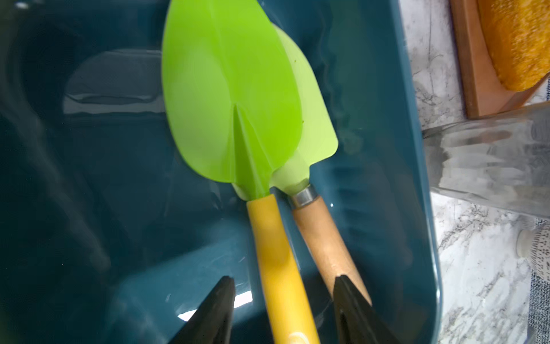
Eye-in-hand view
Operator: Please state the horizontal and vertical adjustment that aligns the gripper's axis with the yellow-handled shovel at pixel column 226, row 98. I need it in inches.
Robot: Left 1.0 inches, up 3.0 inches.
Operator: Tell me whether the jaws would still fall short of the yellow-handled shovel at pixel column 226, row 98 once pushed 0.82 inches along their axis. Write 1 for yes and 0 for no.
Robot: 1
